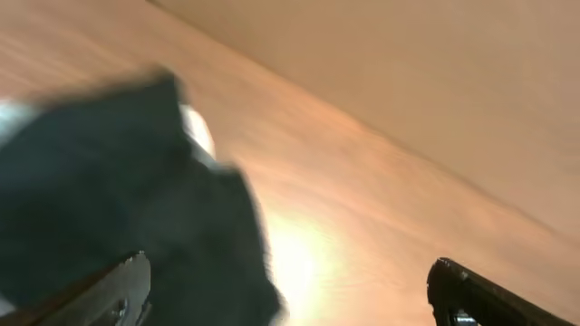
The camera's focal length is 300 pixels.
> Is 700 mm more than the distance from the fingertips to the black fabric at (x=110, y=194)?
yes
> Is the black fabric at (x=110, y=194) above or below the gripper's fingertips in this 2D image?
above
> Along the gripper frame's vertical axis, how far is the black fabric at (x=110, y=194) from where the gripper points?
down: 105 mm
